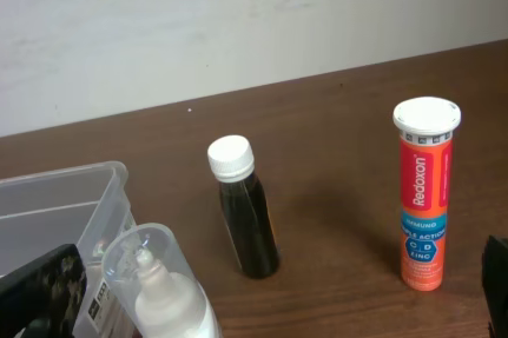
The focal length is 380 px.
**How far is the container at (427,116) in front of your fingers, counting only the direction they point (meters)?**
0.116 m along the approach axis.

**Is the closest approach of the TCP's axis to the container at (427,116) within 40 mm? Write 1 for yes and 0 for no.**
0

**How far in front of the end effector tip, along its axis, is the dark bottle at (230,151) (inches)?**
6.1 in or so.

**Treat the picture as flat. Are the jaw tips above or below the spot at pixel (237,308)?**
In the picture, the jaw tips are above the spot at pixel (237,308).

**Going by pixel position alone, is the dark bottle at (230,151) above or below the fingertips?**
In the camera image, the dark bottle at (230,151) is above the fingertips.

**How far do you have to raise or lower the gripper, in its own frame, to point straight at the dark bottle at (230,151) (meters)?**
Move the gripper 0.051 m down.

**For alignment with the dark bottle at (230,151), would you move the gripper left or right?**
That's left.

